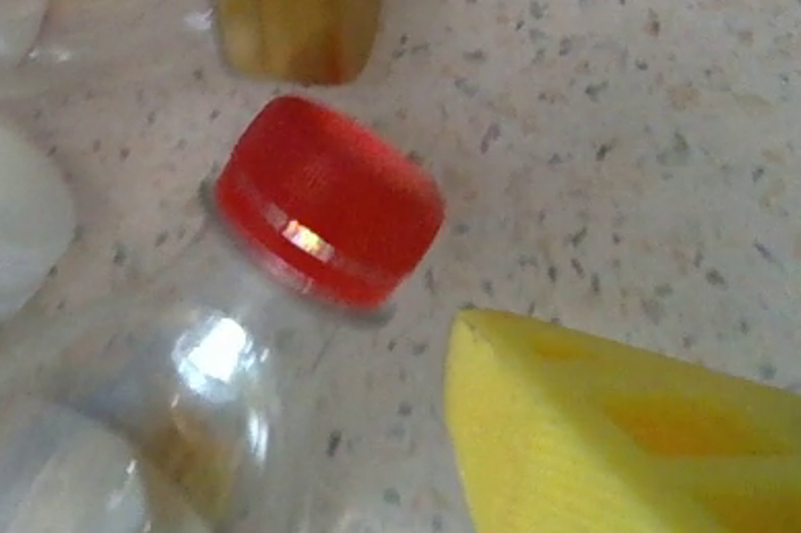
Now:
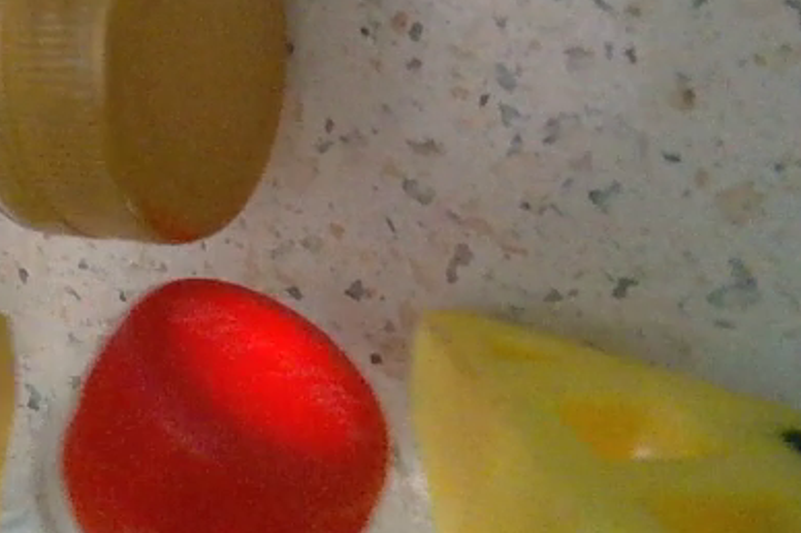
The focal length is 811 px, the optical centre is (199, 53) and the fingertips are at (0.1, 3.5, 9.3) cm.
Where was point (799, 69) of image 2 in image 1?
[725, 12]
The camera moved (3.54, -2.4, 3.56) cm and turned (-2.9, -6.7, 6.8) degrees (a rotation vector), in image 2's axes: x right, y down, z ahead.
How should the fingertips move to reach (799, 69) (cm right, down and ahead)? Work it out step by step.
Match in image 1: (725, 12)
Lens distortion: small
Without the rotation = (725, 12) rotated by (2.9, 6.7, -6.8) degrees = (863, -109)
Shift in y = -109 − 69 = -178 px
Pixels from centre = -109 − 53 = -162 px
Depth = (focal length × move down − pixels from centre × move ahead) ÷ shift = (811 × (-2.4) − (-162) × 3.56) ÷ (-178) = (-1946.4 − (-576.72)) ÷ (-178) = -1369.68 ÷ (-178) = 7.7 cm
Right of the camera = (x − centre x) × depth ÷ focal length = (799 − 199) × 7.7 ÷ 811 = 5.7 cm
Down from the camera = (y − centre y) × depth ÷ focal length = (69 − 53) × 7.7 ÷ 811 = 0.2 cm
From the fingertips = (right, down, depth) − fingertips = (5.7, 0.2, 7.7) − (0.1, 3.5, 9.3) = (5.6, -3.3, -1.6) cm
Between the fingers? no
